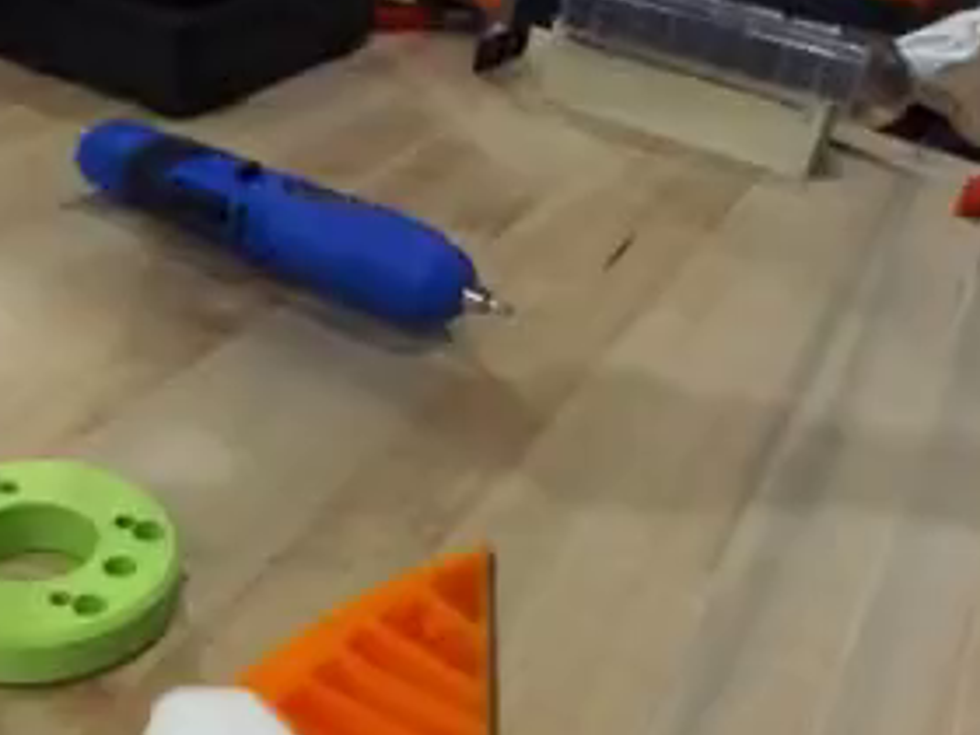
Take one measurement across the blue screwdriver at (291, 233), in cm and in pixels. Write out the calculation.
Actual size ≈ 4.4 cm
Opposite edges: (276, 274), (311, 183)
Size in pixels = √((311 - 276)² + (274 - 183)²) = 97 px
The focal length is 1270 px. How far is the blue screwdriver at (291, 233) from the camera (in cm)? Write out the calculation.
Depth = focal length · actual size / size in pixels = 1270 · 4.4 / 97 = 57.6 cm
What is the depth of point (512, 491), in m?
0.49
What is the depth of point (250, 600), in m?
0.42
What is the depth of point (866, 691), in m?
0.43
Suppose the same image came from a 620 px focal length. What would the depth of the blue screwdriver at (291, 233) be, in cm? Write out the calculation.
Depth = focal length · actual size / size in pixels = 620 · 4.4 / 97 = 28.1 cm
